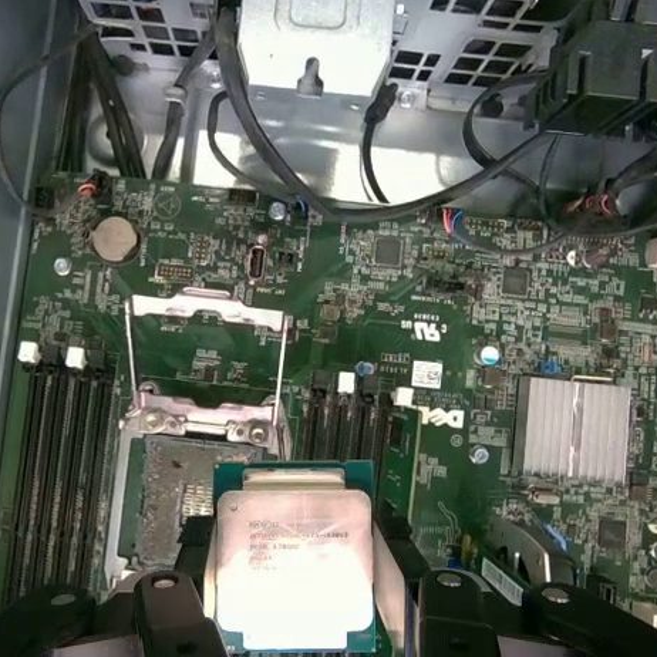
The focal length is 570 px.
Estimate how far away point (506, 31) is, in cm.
22.0
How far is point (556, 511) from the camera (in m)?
0.246
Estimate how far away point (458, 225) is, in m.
0.255
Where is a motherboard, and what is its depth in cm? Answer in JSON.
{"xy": [512, 390], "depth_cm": 24.9}
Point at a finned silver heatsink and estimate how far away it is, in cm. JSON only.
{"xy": [572, 430], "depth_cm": 23.7}
